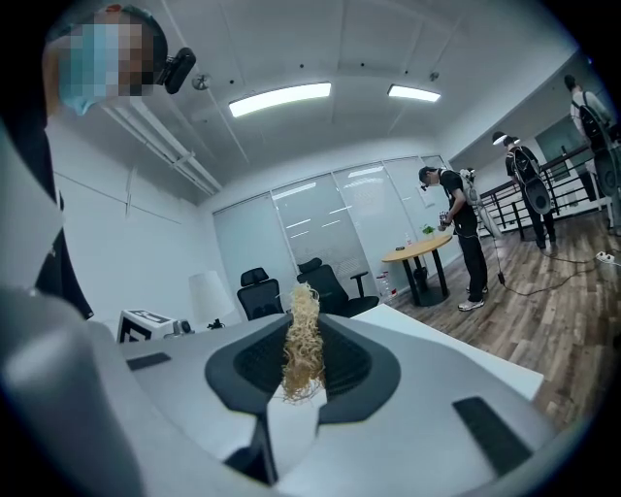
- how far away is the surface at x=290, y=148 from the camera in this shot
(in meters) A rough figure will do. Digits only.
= 2.45
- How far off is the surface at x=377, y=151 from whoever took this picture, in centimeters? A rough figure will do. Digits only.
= 250
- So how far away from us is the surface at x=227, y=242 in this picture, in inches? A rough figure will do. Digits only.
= 87
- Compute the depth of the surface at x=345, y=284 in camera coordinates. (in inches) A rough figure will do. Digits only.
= 84
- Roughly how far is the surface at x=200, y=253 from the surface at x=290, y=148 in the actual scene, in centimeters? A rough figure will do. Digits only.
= 241
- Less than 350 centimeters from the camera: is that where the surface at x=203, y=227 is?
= Yes
